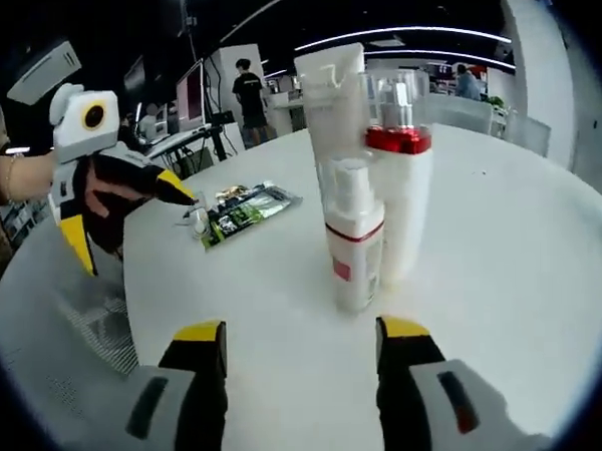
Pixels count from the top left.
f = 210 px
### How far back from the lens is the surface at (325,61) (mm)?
Approximately 111 mm.

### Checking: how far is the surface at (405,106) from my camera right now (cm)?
9.4 cm or so.

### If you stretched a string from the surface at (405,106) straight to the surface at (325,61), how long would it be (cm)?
Close to 6.4 cm.

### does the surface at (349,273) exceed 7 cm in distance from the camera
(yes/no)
yes

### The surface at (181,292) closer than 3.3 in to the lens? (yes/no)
no

